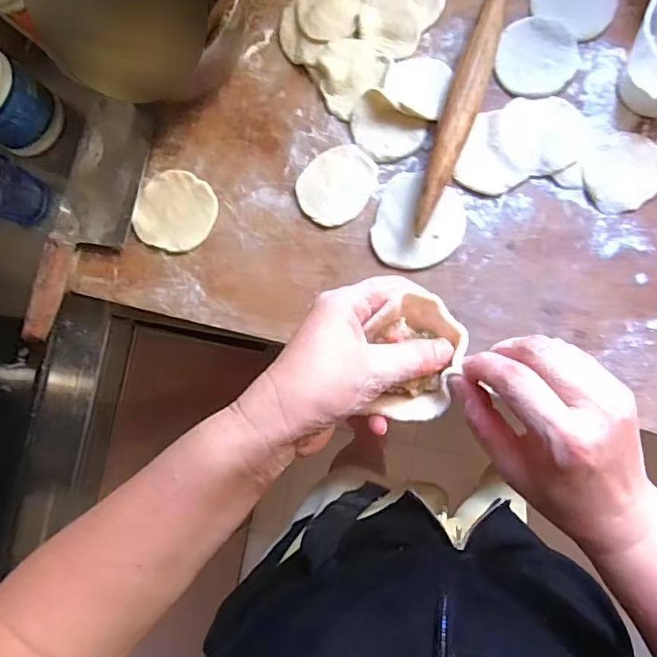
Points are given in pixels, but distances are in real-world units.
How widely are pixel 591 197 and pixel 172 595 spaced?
476 millimetres

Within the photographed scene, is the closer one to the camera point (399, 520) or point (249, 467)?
point (249, 467)

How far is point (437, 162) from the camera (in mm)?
495

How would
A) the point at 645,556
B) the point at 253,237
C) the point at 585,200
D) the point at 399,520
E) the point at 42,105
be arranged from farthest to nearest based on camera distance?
the point at 42,105
the point at 253,237
the point at 585,200
the point at 399,520
the point at 645,556

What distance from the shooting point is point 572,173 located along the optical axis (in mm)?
488

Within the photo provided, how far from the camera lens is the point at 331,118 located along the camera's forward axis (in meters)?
0.567

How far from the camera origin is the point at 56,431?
644 millimetres

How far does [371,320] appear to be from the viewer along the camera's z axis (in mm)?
306

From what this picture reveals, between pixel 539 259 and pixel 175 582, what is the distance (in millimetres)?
408

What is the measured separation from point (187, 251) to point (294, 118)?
0.184 metres

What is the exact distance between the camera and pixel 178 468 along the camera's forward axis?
0.907 ft

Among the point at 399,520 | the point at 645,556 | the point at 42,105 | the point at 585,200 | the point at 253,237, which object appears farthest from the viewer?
the point at 42,105

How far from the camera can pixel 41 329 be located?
614 mm

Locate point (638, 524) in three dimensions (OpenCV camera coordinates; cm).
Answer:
(16.6, 10.4, 25.8)

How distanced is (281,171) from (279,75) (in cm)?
11.1

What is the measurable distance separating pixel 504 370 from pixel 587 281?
282 mm

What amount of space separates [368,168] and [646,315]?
0.313 metres

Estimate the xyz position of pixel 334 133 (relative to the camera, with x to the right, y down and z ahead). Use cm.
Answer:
(1.0, -20.6, 56.4)

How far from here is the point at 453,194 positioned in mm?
523

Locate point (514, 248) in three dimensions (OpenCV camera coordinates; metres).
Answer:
(0.185, -0.079, 0.501)

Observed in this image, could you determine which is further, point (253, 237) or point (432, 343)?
point (253, 237)

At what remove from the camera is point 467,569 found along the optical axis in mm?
308
